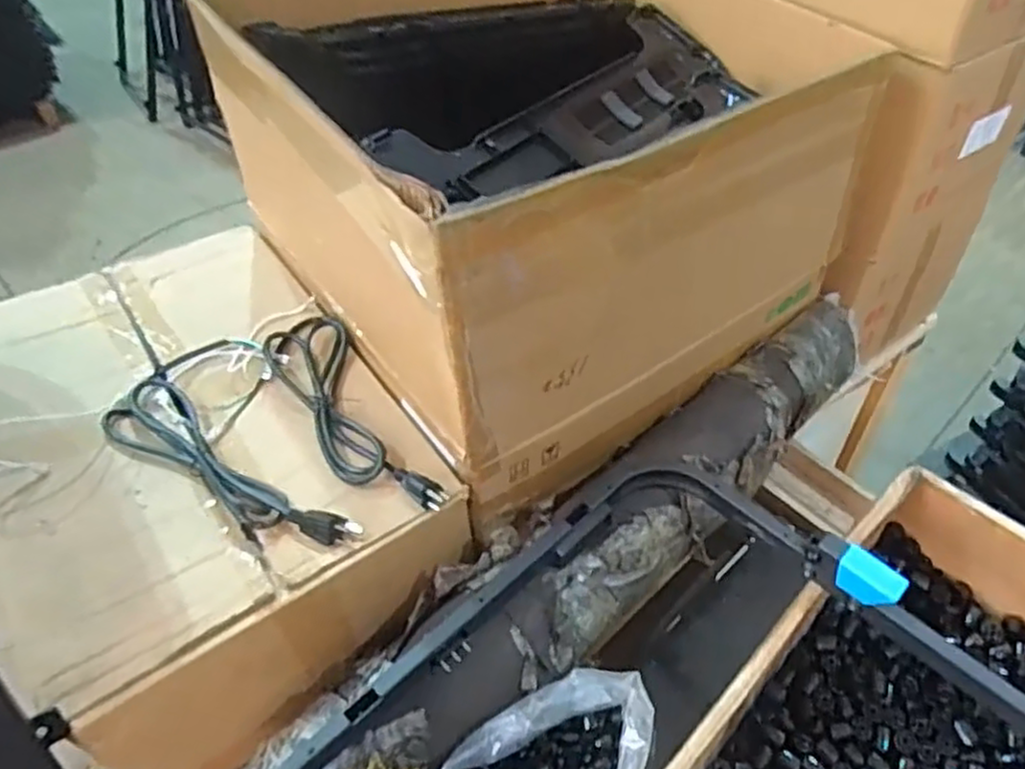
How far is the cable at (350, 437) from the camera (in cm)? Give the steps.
Edges: (310, 316), (430, 511)
Real size ≈ 22.6 cm
Apparent size = sqrt((430 - 310)^2 + (511 - 316)^2) = 229 px
Focal length ≈ 720 px
Distance = focal length * real size / apparent size = 720 * 22.6 / 229 = 71.1 cm
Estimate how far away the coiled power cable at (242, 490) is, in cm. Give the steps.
Edges: (120, 398), (334, 546)
Real size ≈ 24.1 cm
Apparent size = sqrt((334 - 120)^2 + (546 - 398)^2) = 260 px
Distance = focal length * real size / apparent size = 720 * 24.1 / 260 = 66.7 cm
